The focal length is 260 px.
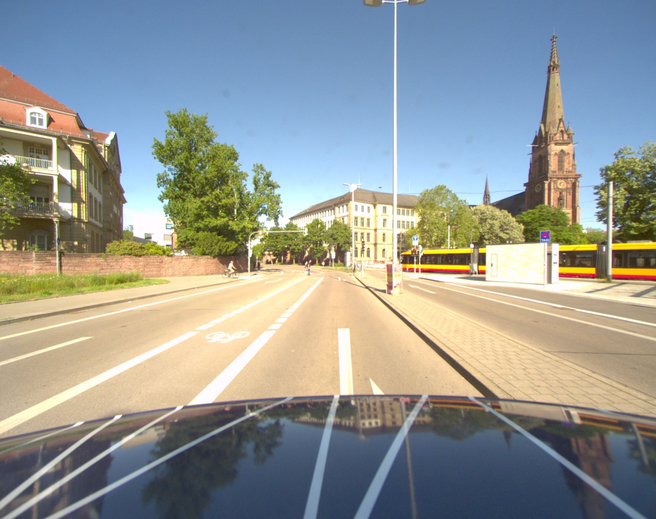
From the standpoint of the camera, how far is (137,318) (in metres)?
8.64

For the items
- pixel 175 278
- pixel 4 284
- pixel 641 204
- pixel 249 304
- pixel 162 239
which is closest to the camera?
pixel 249 304

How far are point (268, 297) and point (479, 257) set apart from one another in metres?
28.3

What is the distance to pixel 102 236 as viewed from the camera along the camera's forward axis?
3965 centimetres

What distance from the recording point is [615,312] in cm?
834

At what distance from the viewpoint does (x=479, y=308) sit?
354 inches

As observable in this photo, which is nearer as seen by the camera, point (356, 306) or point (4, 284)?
point (356, 306)

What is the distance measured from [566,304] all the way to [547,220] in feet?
284

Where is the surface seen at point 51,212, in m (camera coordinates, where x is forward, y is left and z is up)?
(29.79, 30.06, 5.06)

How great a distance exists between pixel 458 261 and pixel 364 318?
101 ft

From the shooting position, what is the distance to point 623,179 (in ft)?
134

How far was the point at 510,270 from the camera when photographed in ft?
59.8

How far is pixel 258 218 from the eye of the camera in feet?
120

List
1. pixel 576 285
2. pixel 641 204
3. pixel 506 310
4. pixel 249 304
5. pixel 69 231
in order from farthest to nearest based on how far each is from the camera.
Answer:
pixel 641 204
pixel 69 231
pixel 576 285
pixel 249 304
pixel 506 310

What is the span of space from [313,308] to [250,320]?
244 cm

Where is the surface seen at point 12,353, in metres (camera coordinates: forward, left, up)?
(5.48, 6.34, -1.89)

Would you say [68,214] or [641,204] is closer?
[68,214]

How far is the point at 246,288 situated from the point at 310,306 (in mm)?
9105

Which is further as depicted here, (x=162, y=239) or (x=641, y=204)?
(x=162, y=239)

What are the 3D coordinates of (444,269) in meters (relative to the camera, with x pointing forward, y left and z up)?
(35.05, -16.05, -1.41)

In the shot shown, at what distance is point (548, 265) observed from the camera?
57.3ft

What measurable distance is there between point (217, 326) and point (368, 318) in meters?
4.22

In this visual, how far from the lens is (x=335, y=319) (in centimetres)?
761
